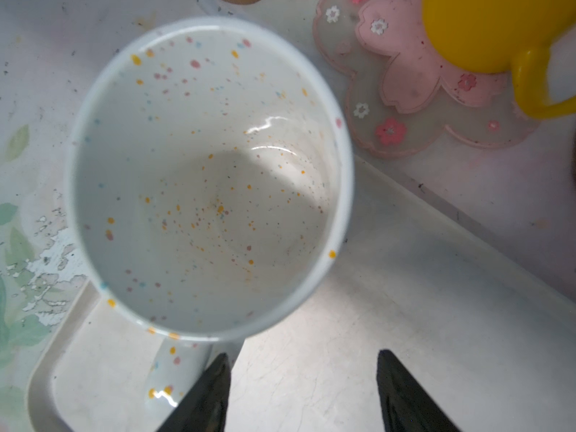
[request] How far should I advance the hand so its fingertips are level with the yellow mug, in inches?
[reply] 3.2
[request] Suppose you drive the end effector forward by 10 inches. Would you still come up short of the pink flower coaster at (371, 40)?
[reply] No.
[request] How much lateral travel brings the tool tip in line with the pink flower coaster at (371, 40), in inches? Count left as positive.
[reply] -1.8
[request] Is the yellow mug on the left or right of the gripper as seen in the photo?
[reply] right
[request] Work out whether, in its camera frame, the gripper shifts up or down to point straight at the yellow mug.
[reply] up
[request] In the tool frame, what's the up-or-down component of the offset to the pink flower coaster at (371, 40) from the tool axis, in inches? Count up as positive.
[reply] 4.6
